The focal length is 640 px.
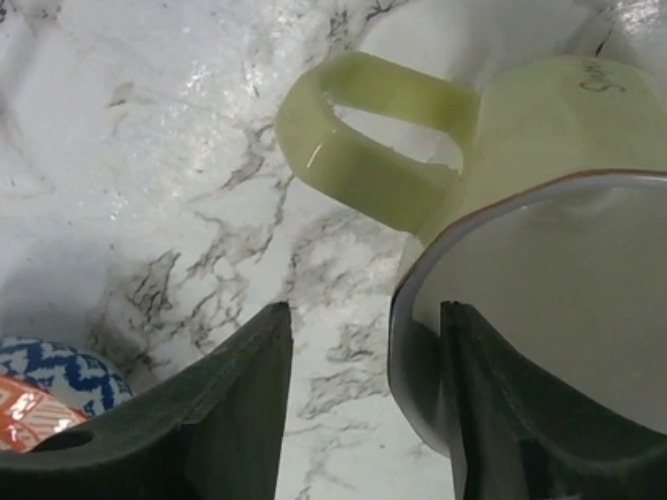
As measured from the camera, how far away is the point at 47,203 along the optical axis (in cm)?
27.2

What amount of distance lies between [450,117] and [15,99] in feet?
0.542

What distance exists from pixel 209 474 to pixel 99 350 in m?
0.244

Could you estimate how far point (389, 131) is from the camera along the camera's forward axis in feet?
0.730

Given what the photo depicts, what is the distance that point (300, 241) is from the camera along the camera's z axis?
25.5cm

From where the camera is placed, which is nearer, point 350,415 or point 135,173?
point 135,173

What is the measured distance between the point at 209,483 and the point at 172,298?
20.5 centimetres

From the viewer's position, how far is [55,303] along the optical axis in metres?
0.301

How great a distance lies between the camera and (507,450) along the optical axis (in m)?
0.071

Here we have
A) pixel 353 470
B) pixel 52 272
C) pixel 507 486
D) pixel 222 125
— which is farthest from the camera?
pixel 353 470

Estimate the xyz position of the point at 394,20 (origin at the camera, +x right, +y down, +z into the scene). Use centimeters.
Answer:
(2.0, -7.4, 20.3)

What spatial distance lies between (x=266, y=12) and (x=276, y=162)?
0.178 ft

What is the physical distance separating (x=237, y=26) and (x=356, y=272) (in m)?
0.103

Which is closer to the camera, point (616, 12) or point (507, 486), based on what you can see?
point (507, 486)

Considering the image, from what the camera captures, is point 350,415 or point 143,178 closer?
point 143,178

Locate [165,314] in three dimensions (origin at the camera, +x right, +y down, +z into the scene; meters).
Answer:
(-0.074, 0.029, 0.291)

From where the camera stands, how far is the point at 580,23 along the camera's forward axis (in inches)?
7.48

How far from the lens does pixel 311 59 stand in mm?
216

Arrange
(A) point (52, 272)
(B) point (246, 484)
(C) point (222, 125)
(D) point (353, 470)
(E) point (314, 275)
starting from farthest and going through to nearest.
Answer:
1. (D) point (353, 470)
2. (A) point (52, 272)
3. (E) point (314, 275)
4. (C) point (222, 125)
5. (B) point (246, 484)

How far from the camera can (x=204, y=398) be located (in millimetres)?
93

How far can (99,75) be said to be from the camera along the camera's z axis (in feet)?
0.773

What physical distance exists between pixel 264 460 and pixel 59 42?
181mm

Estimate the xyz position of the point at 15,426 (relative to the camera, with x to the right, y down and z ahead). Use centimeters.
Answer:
(-11.6, 6.5, 24.5)
